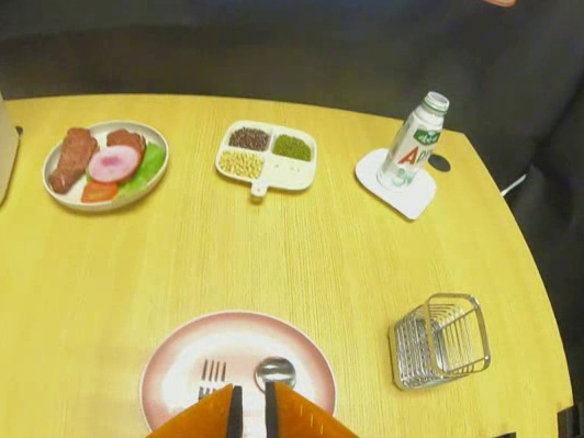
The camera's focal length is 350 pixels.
Set the gripper width for the food plate at pixel (283, 173): how wide is it in meters? -> 0.156
Given the food plate at pixel (283, 173) and the fork at pixel (215, 368), return the one farther from the camera. -> food plate
